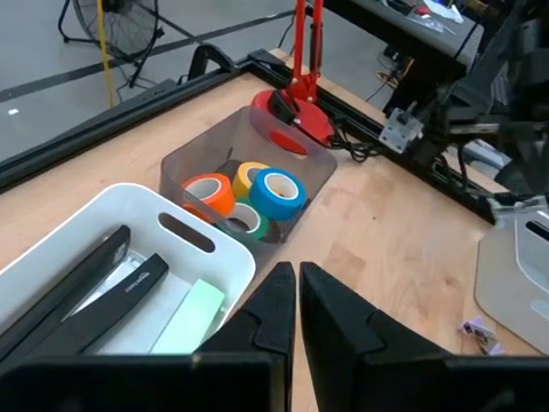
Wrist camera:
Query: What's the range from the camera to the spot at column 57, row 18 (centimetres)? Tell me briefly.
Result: The depth is 220.7 centimeters.
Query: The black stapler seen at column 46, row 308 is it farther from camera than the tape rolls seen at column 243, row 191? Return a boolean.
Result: false
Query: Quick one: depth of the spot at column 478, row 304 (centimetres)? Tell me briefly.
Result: Close to 50.1 centimeters.
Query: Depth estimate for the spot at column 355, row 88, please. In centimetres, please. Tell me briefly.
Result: I'd estimate 295.9 centimeters.
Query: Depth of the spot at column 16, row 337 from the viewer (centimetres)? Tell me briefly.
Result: I'd say 23.1 centimeters.
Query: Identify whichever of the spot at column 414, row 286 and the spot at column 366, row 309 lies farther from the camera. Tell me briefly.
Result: That would be the spot at column 414, row 286.
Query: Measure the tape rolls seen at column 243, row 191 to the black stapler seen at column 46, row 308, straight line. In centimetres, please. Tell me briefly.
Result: That's roughly 23.8 centimeters.
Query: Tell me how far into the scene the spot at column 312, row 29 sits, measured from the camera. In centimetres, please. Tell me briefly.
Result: 54.1 centimeters, roughly.
